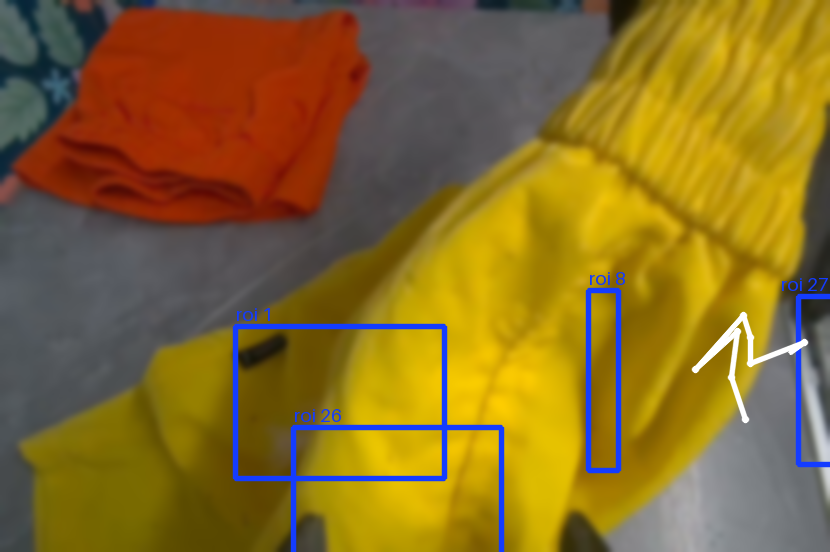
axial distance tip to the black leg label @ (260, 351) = 218mm
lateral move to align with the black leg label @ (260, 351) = Left 133mm
